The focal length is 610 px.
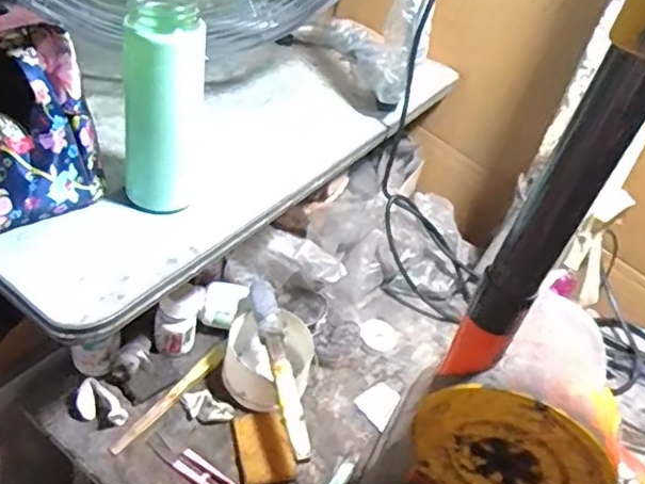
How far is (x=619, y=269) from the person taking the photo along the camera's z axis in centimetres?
88.2

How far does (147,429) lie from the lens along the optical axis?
22.97 inches

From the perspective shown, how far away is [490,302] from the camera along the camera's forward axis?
40.4cm

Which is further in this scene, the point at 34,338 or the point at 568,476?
the point at 34,338

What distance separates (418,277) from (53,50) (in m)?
0.515

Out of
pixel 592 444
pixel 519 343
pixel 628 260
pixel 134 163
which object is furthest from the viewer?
pixel 628 260

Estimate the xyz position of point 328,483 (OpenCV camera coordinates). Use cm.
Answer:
(0.4, 22.5, 58.1)

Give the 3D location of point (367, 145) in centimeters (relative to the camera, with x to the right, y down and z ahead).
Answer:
(4.8, -10.8, 69.0)

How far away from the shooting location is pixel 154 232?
1.685 feet

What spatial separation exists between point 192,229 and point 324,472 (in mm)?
265

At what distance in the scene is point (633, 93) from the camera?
1.015 feet

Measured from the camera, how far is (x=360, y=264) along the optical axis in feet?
2.401

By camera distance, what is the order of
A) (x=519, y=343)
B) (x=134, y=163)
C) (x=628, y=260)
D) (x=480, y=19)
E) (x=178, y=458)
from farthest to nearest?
(x=628, y=260), (x=480, y=19), (x=178, y=458), (x=134, y=163), (x=519, y=343)

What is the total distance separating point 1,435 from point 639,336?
2.409 ft

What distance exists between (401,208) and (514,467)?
397mm

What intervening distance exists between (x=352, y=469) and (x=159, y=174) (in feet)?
1.096

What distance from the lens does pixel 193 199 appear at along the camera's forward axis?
545 mm

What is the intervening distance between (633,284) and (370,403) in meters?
0.443

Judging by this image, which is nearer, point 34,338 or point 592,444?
point 592,444

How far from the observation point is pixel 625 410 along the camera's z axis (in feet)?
2.259

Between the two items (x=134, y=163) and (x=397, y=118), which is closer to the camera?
(x=134, y=163)

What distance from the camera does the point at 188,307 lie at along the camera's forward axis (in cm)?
63.1

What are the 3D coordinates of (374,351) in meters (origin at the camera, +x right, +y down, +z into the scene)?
(0.057, 0.124, 0.711)
